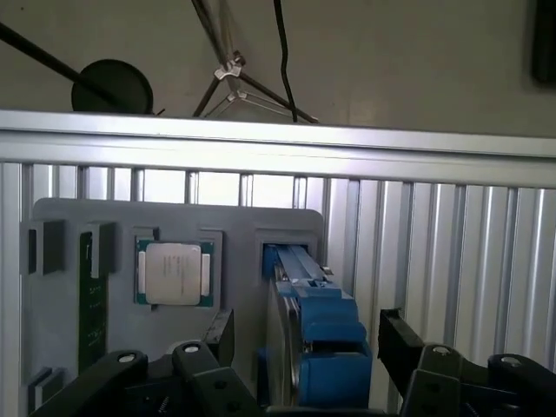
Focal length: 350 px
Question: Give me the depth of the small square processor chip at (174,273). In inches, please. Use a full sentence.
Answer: Seen from the camera, the small square processor chip at (174,273) lies at a depth of 9.2 inches.

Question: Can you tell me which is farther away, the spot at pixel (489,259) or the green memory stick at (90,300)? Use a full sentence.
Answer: Of the spot at pixel (489,259) and the green memory stick at (90,300), the more remote from the camera is the spot at pixel (489,259).

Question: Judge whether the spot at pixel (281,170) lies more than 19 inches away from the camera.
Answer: No.

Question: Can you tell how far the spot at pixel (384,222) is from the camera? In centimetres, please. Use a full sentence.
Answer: Measured from the camera, the spot at pixel (384,222) is 26.1 centimetres away.

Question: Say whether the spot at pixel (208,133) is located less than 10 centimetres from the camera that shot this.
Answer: No.

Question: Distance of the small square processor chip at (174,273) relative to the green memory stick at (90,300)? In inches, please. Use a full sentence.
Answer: The green memory stick at (90,300) and the small square processor chip at (174,273) sit about 2.3 inches from each other.

